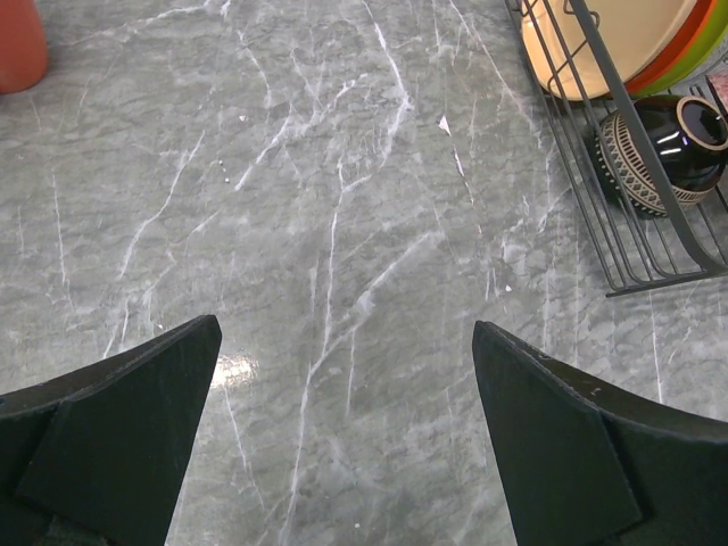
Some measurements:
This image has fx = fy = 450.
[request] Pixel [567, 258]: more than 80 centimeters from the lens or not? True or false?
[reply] false
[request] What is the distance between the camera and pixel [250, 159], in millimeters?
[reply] around 351 millimeters
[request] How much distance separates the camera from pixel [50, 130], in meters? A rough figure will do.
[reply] around 0.32 meters
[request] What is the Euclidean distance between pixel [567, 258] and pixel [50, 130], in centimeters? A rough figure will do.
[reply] around 42 centimeters
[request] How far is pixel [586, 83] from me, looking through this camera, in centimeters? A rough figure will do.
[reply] around 39 centimeters
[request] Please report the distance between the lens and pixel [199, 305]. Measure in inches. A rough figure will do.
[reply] around 12 inches
